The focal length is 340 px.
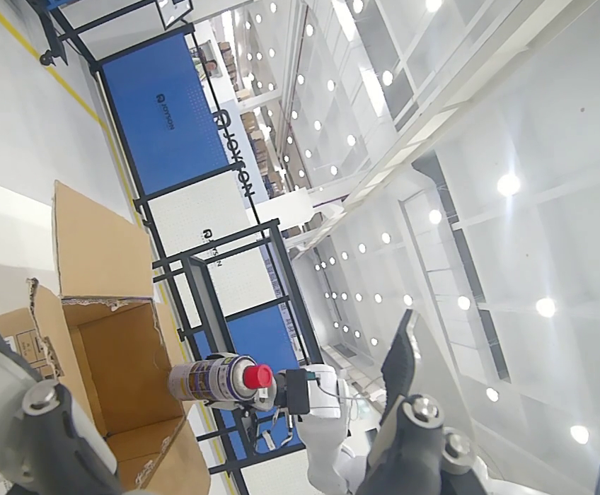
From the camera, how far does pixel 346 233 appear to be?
698.4cm

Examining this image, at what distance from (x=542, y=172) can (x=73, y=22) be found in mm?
5308

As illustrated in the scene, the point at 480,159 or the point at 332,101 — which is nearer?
the point at 480,159

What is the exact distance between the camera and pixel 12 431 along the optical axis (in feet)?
0.211

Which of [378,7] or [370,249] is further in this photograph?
[370,249]

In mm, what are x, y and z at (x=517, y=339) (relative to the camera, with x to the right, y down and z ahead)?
(2944, 1244, 4895)

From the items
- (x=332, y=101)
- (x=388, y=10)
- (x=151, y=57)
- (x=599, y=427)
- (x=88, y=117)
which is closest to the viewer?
(x=88, y=117)

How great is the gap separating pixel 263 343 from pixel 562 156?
4091 millimetres

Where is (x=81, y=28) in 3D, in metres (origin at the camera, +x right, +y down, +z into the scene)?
(-1.853, -1.907, 2.825)

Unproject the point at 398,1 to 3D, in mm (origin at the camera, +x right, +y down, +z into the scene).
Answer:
(1251, -3156, 4940)

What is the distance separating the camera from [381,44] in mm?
5305

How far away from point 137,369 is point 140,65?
381.2 cm

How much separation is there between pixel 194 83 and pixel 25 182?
232.4cm

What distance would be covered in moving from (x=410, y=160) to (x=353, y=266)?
2156 mm

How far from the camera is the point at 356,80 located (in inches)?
217.01

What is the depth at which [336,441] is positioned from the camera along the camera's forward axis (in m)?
0.611

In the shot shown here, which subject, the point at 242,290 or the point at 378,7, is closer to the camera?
the point at 242,290

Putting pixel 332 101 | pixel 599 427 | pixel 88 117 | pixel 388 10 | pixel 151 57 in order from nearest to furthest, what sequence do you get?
pixel 88 117, pixel 151 57, pixel 599 427, pixel 388 10, pixel 332 101

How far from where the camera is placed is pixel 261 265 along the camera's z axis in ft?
11.155

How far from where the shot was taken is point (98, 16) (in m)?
3.025

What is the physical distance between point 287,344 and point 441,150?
395.1 centimetres

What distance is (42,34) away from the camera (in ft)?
7.987

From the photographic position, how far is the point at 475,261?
5.323 m
